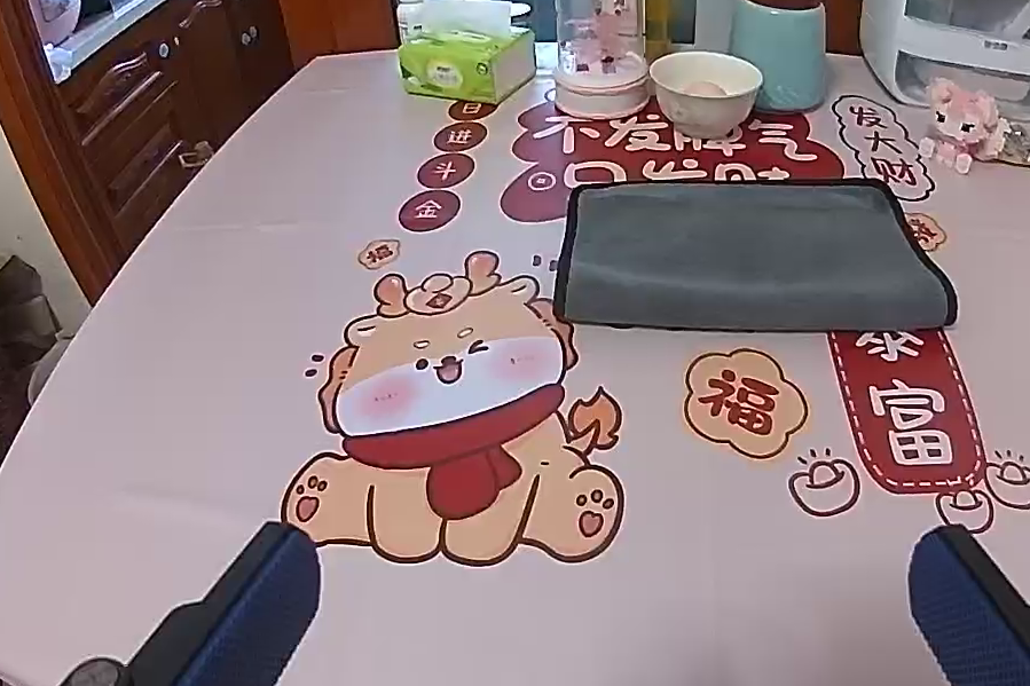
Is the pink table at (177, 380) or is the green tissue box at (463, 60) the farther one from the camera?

It would be the green tissue box.

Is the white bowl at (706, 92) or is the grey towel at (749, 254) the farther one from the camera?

It would be the white bowl.

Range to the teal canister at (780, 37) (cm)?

Maybe 67.3 cm.

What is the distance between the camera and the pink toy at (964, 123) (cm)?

Approximately 63.3 cm.

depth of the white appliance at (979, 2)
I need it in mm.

Roughly 660 mm from the viewpoint.

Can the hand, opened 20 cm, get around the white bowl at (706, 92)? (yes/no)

Yes.

